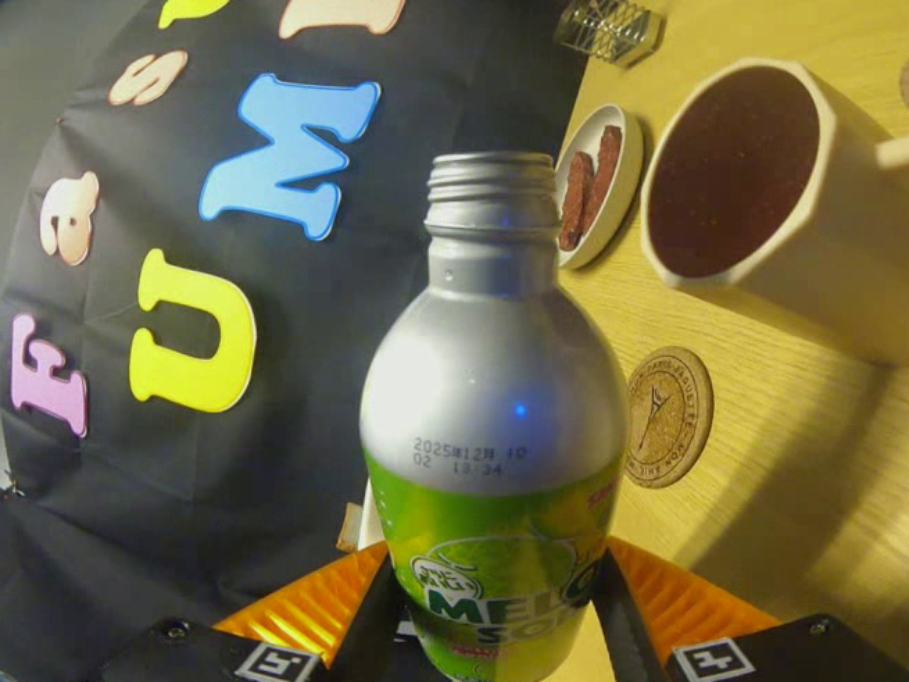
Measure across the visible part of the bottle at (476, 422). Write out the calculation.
Physical size ≈ 5.8 cm
Endpoints: (363, 444), (623, 396)
Size in pixels = √((623 − 363)² + (444 − 396)²) = 264 px
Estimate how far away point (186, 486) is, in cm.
71.4
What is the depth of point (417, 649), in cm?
72.2
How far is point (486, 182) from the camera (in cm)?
8.3
